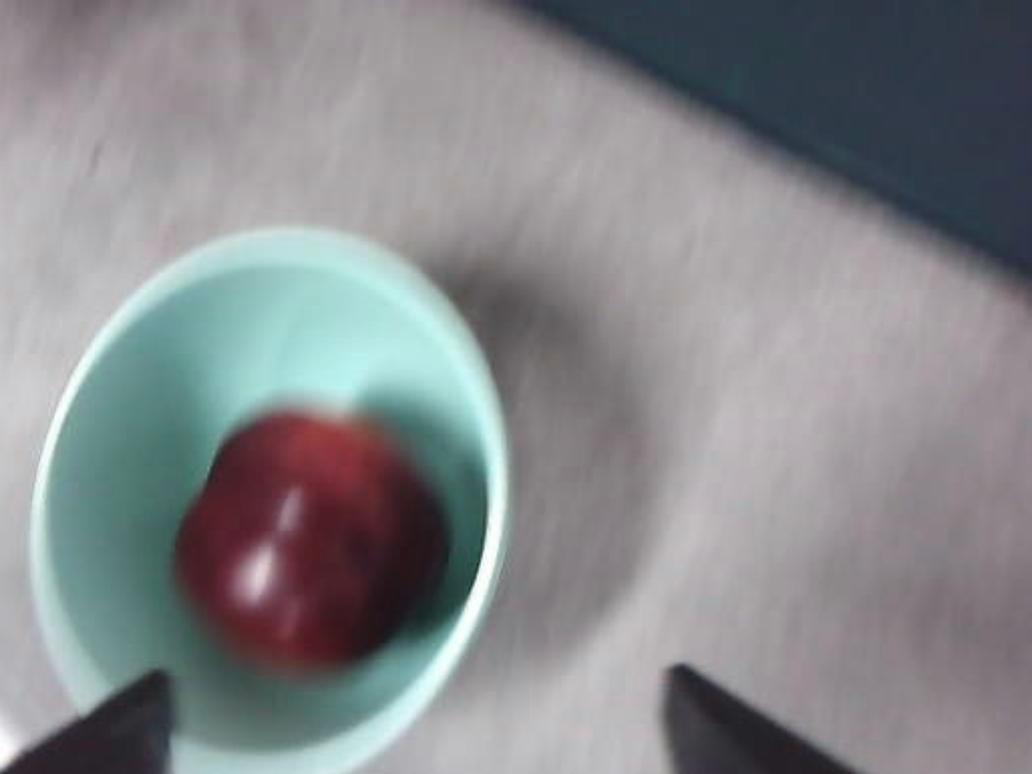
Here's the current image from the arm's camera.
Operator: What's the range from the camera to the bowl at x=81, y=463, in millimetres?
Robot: about 225 mm
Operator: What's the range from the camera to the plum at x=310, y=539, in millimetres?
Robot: about 198 mm
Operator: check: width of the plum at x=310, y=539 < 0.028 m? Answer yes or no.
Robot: no
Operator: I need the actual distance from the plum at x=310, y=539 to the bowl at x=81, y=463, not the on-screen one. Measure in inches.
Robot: about 2.7 in
